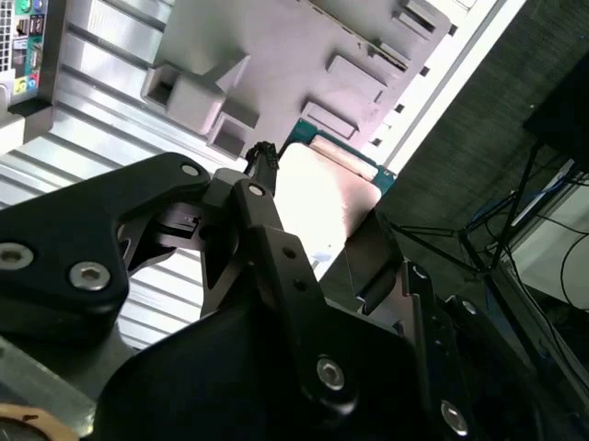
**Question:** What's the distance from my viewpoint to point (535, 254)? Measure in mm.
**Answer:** Around 1296 millimetres.

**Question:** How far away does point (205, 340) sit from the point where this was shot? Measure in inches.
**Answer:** Around 2.7 inches.

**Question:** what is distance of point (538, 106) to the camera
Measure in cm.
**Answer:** Around 115.3 centimetres.

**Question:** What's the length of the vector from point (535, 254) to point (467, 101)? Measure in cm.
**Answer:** Around 61.1 centimetres.

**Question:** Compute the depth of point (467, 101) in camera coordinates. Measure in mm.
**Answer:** Around 1153 millimetres.

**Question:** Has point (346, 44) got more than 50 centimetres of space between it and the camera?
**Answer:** No.

